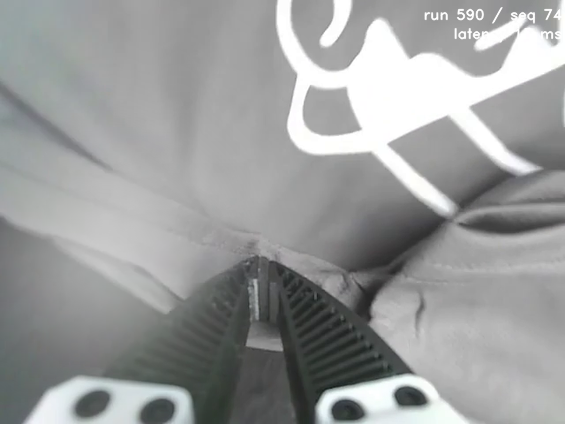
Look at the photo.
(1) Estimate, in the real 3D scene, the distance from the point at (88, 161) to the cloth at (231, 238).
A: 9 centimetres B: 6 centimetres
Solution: B: 6 centimetres
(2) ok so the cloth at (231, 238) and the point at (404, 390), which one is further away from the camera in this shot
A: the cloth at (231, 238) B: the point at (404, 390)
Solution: A: the cloth at (231, 238)
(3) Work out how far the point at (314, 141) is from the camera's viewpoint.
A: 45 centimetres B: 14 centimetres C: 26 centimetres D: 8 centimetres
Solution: B: 14 centimetres
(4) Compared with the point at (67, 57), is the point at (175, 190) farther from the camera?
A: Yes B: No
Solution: A: Yes
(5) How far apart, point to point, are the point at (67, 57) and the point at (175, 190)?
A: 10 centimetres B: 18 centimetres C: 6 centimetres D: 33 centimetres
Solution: C: 6 centimetres
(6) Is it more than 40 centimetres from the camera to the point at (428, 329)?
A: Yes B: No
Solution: B: No
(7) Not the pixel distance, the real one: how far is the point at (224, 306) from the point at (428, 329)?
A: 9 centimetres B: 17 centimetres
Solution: A: 9 centimetres
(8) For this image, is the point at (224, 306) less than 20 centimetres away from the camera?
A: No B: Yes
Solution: B: Yes
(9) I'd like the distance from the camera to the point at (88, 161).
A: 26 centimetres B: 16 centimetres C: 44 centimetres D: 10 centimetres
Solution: B: 16 centimetres
